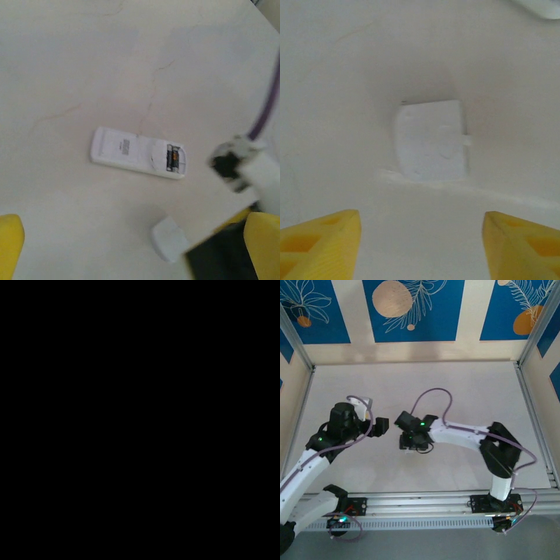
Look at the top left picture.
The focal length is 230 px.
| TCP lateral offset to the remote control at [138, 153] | 0.9 centimeters right |
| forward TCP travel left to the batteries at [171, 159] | 22.6 centimeters |
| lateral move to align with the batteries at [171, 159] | 5.9 centimeters right |
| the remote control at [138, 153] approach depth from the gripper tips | 22.1 centimeters |
